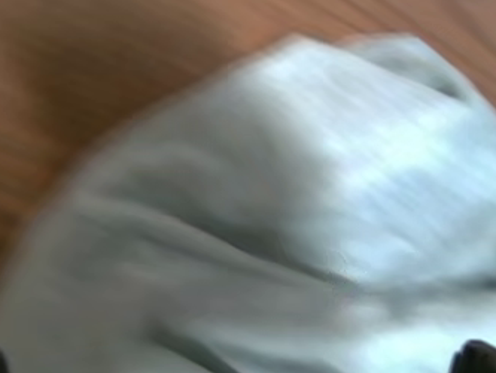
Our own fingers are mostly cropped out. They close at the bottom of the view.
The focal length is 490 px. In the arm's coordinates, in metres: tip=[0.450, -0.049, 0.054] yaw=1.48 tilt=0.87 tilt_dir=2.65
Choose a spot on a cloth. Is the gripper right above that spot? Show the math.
Cloth: pixel (298, 220)
Where the gripper would land: (142, 364)
Error right in the image: about 0.057 m
Error up in the image: about 0.053 m
Image right, in the arm's axes = (cos(yaw), sin(yaw)) = (cos(1.48), sin(1.48)) = (0.091, 0.996)
Image up, in the arm's axes = (-sin(yaw), cos(yaw)) = (-0.996, 0.091)
Move = error right * image right + error up * image up = 0.057 * (0.091, 0.996) + 0.053 * (-0.996, 0.091) = (-0.048, 0.062) m
Goal = tip + move = (0.450, -0.049) + (-0.048, 0.062) = (0.402, 0.013) m
Length of the move = sqrt((-0.048)^2 + 0.062^2) = 0.078 m
Lined up (within 0.02 m)? 0.078 >= 0.02, so no
